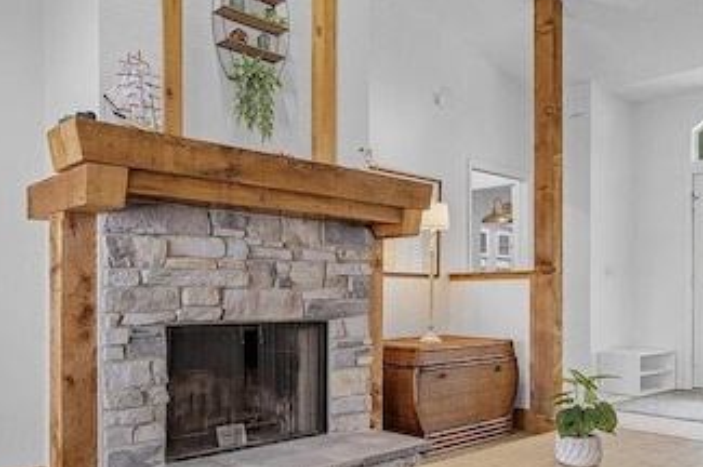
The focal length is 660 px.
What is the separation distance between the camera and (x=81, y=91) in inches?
111

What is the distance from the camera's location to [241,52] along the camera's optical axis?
3.25 metres

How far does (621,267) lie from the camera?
6.73 m

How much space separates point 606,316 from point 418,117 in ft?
9.50

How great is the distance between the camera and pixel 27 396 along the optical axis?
3.06m

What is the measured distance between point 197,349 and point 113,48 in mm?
1339

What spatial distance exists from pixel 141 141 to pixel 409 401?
229cm

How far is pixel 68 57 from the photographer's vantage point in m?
2.96

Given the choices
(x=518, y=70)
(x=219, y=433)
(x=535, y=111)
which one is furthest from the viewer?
(x=518, y=70)

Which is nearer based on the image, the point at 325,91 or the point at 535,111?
the point at 325,91

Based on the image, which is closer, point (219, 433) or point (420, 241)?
point (219, 433)

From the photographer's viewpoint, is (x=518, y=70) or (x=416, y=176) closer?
(x=416, y=176)

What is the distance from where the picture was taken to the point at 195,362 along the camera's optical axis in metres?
3.04

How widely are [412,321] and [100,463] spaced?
2.81 meters

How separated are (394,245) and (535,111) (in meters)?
1.36

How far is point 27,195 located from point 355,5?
1.99 meters

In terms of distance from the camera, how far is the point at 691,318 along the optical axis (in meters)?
6.45

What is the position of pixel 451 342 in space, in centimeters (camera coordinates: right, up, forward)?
(69, -76, 456)

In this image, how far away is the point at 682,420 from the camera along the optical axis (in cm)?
485

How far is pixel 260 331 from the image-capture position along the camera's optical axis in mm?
3272

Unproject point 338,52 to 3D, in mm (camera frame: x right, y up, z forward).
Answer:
(-70, 952, 3630)

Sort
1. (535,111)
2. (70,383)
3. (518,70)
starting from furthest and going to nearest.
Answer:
(518,70) > (535,111) > (70,383)

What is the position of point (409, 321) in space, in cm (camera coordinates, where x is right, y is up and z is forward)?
(44, -67, 495)
